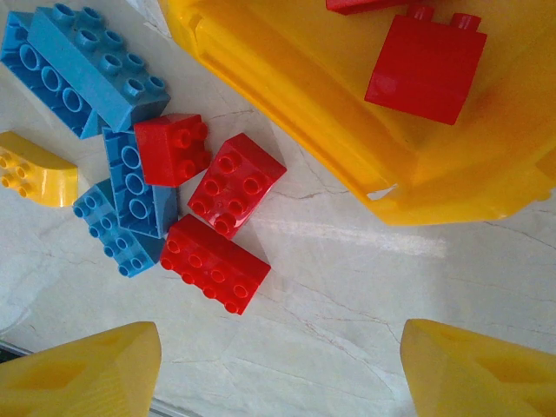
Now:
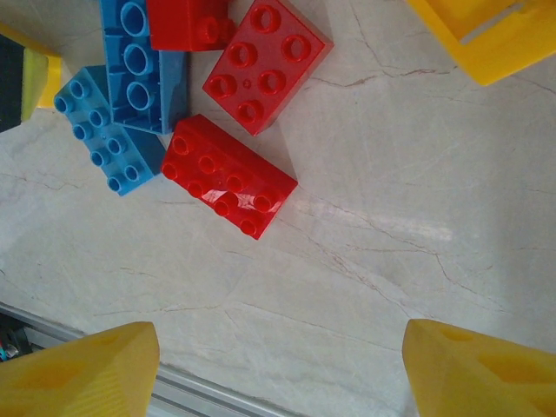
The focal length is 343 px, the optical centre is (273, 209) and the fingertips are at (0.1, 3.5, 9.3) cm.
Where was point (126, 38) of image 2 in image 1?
[126, 169]
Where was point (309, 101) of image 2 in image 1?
[272, 207]
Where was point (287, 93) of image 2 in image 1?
[251, 212]
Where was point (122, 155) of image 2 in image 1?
[129, 249]
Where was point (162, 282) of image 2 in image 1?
[168, 339]
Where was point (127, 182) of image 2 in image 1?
[133, 269]
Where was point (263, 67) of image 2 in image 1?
[230, 194]
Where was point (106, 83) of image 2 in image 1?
[113, 199]
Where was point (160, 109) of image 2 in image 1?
[155, 220]
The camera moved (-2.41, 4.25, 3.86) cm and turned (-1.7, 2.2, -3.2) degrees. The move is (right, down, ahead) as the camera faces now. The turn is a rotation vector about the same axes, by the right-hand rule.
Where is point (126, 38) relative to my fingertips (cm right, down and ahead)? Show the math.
Match in image 1: (126, 169)
Lens distortion: small
Without the rotation = (126, 169) rotated by (1.7, -2.2, 3.2) degrees = (112, 149)
Shift in y = 149 - 38 = 111 px
Pixels from centre = 149 - 209 = -60 px
Depth = (focal length × move down - pixels from centre × move ahead) / shift = (343 × 4.25 - (-60) × 3.86) / 111 = (1457.75 - (-231.6)) / 111 = 1689.35 / 111 = 15.2 cm
Right of the camera = (x - centre x) × depth / focal length = (126 - 273) × 15.2 / 343 = -6.5 cm
Down from the camera = (y - centre y) × depth / focal length = (38 - 209) × 15.2 / 343 = -7.6 cm
From the fingertips = (right, down, depth) - fingertips = (-6.5, -7.6, 15.2) - (0.1, 3.5, 9.3) = (-6.6, -11.1, 5.9) cm
Between the fingers? no
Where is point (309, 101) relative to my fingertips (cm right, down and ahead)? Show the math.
Match in image 1: (272, 207)
Lens distortion: small
Without the rotation = (272, 207) rotated by (1.7, -2.2, 3.2) degrees = (259, 196)
Shift in y = 196 - 101 = 95 px
Pixels from centre = 196 - 209 = -13 px
Depth = (focal length × move down - pixels from centre × move ahead) / shift = (343 × 4.25 - (-13) × 3.86) / 95 = (1457.75 - (-50.18)) / 95 = 1507.93 / 95 = 15.9 cm
Right of the camera = (x - centre x) × depth / focal length = (309 - 273) × 15.9 / 343 = 1.7 cm
Down from the camera = (y - centre y) × depth / focal length = (101 - 209) × 15.9 / 343 = -5.0 cm
From the fingertips = (right, down, depth) - fingertips = (1.7, -5.0, 15.9) - (0.1, 3.5, 9.3) = (1.6, -8.5, 6.6) cm
Between the fingers? no
